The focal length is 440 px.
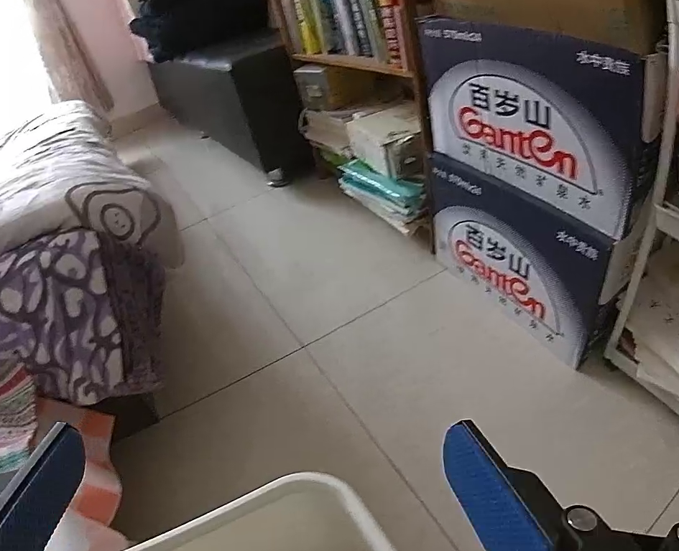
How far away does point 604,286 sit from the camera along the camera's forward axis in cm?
52.1

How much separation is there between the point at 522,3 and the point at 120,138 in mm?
2221

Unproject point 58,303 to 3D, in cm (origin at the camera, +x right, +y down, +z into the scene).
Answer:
(-32.9, 3.0, 44.7)

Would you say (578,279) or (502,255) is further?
(502,255)

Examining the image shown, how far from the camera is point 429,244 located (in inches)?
36.73

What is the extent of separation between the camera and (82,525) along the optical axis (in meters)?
0.280

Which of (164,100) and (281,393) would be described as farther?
(164,100)

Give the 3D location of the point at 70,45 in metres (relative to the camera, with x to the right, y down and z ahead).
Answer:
(-1.317, -1.231, 1.746)

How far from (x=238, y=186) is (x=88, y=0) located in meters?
1.589

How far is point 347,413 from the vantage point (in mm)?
640

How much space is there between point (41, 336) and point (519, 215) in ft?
2.165

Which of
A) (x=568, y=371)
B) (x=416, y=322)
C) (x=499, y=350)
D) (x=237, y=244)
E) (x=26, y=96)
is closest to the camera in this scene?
(x=568, y=371)

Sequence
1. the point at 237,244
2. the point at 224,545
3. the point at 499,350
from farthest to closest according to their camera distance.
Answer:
the point at 237,244 > the point at 499,350 > the point at 224,545

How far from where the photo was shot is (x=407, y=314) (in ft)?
2.567

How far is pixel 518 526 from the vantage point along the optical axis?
7.1 centimetres

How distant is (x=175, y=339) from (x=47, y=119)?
992 millimetres

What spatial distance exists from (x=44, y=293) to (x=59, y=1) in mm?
2163

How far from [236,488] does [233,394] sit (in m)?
0.175

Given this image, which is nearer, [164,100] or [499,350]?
[499,350]

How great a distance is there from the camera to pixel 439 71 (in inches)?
24.51

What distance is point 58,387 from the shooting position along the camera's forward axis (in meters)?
0.454

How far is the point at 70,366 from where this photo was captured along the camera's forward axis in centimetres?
44.1

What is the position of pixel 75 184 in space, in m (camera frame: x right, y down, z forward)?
(-0.371, -0.137, 0.543)
